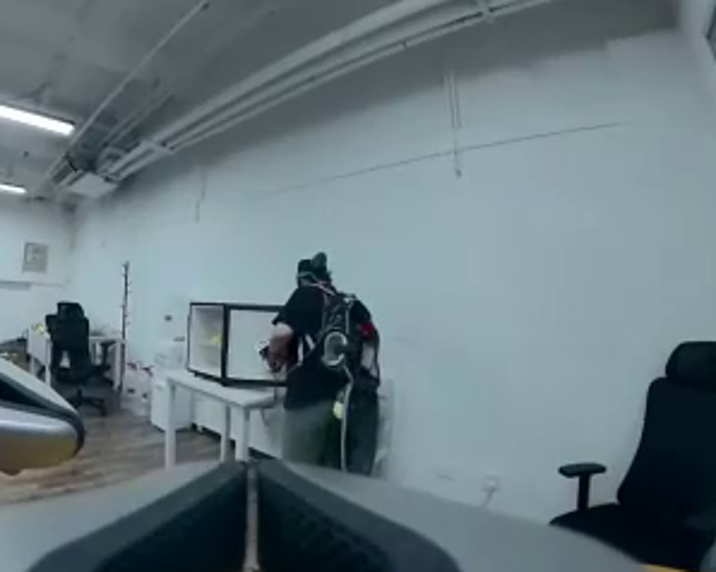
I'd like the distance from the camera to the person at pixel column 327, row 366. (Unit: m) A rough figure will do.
1.5
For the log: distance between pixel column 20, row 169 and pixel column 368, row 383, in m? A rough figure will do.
5.9
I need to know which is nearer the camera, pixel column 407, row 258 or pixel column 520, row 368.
pixel column 520, row 368
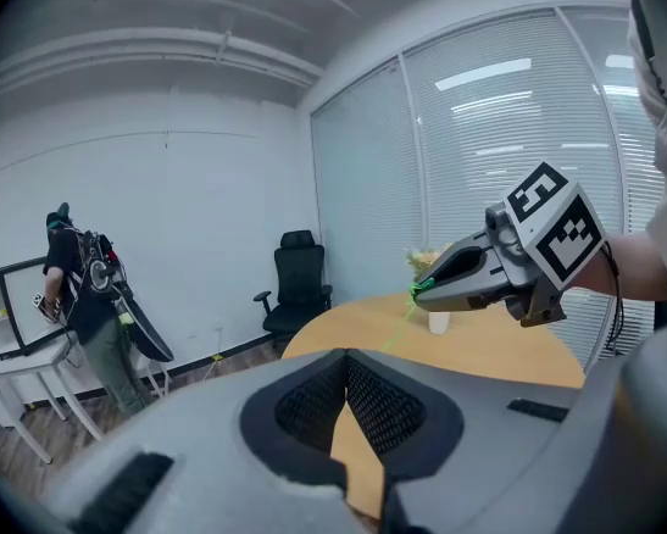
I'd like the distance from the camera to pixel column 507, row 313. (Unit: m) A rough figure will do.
0.6
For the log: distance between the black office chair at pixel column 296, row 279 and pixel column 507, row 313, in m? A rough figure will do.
1.6
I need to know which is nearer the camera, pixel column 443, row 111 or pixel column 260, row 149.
pixel column 443, row 111
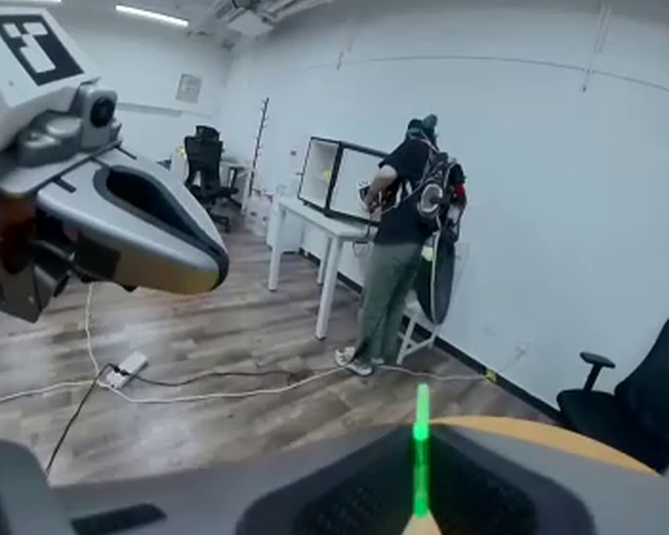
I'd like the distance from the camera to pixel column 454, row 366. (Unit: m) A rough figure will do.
1.9
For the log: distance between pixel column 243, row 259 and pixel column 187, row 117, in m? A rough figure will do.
4.1
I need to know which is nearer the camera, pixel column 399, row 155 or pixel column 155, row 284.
pixel column 155, row 284
